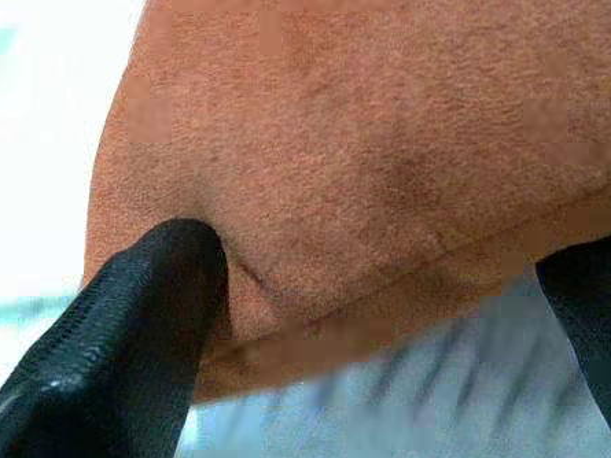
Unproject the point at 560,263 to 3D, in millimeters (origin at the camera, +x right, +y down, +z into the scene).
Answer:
(41, 6, 87)

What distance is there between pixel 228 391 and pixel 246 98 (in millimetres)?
56

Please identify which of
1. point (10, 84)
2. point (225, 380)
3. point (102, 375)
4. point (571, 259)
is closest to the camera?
point (102, 375)

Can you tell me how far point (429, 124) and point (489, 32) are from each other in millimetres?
14

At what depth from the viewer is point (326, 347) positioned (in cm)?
9.5

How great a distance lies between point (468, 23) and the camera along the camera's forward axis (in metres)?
0.070

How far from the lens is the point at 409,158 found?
7.2 cm

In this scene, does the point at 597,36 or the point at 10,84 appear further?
the point at 10,84

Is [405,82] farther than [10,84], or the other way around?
[10,84]

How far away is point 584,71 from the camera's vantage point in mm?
65

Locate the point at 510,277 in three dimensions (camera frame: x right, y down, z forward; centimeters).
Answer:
(3.0, 0.7, 8.1)

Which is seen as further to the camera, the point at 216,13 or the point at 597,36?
the point at 216,13

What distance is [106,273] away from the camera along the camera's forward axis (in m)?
0.076

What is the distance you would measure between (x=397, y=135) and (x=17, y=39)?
348 mm

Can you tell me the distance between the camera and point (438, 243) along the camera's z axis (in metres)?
0.074

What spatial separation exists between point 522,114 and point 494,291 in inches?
1.15

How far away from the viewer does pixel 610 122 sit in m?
0.064

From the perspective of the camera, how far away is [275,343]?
93mm

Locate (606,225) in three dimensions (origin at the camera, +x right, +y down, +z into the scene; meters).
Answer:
(0.041, 0.000, 0.072)

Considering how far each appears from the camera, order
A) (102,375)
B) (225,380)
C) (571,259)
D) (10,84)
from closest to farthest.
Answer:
1. (102,375)
2. (571,259)
3. (225,380)
4. (10,84)

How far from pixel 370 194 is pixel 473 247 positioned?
0.052ft

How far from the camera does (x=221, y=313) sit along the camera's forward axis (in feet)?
0.308
